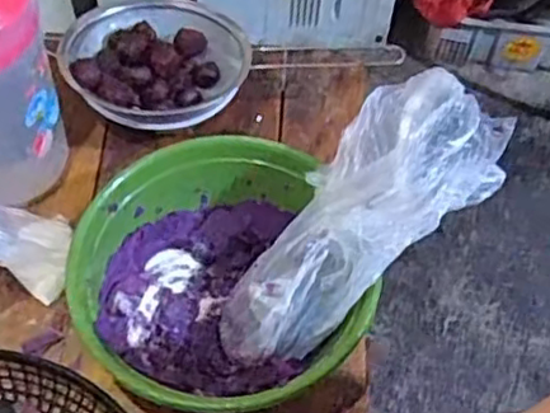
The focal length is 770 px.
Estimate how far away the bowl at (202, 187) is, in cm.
63.4
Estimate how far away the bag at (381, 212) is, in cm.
60.8
